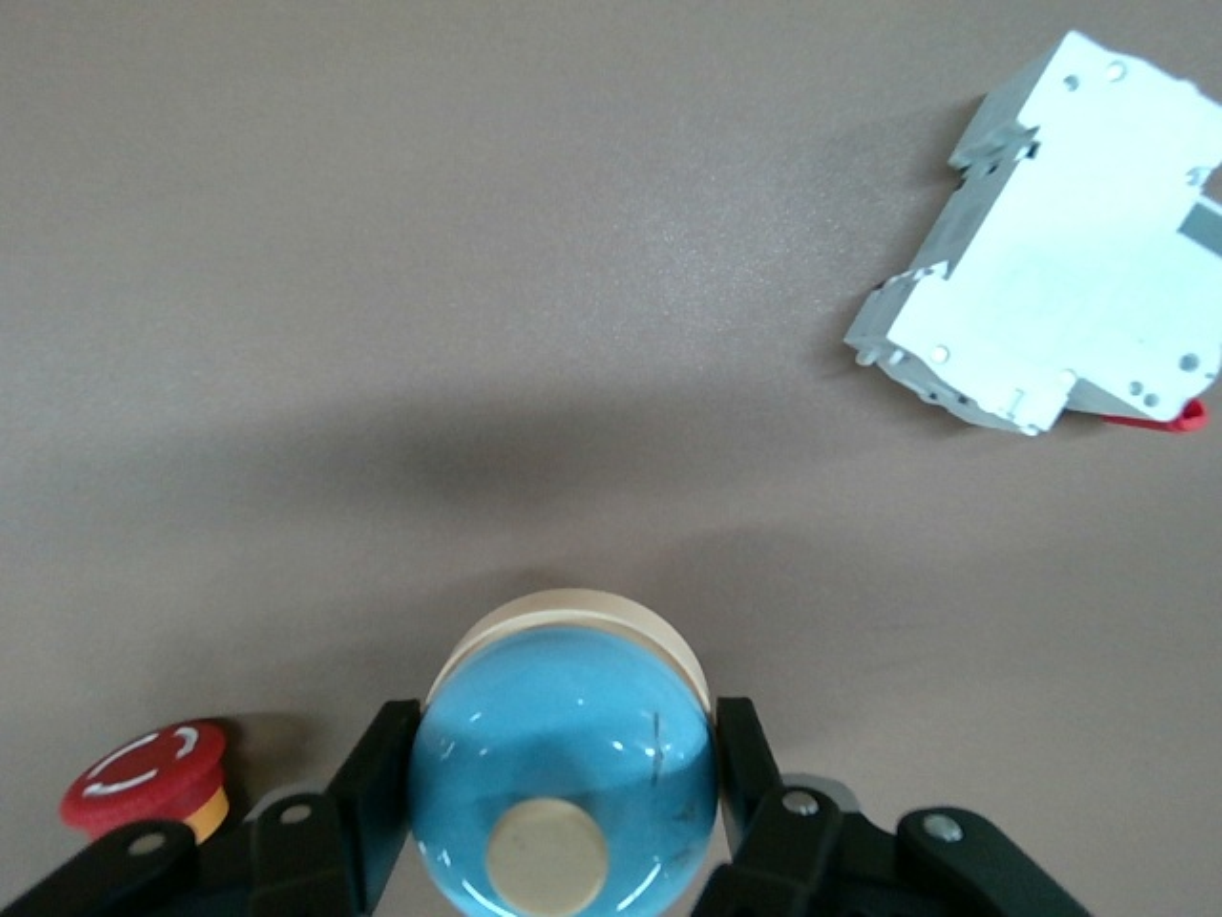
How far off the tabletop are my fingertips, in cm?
The drop is 4 centimeters.

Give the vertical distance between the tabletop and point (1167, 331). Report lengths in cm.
Its height is 3 centimeters.

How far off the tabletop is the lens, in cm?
The camera is at 20 centimeters.

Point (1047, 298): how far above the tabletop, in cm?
It's 3 centimeters up.

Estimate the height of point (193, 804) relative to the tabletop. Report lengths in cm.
Its height is 2 centimeters.

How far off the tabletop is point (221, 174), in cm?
Its height is 0 centimeters.

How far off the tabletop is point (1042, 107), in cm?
It's 3 centimeters up.

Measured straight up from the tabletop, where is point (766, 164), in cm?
It's 0 centimeters up.

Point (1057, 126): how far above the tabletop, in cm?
It's 3 centimeters up.

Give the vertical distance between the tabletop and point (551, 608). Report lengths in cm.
Its height is 5 centimeters.

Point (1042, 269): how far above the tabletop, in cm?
It's 3 centimeters up.

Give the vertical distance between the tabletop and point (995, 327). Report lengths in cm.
Its height is 3 centimeters.

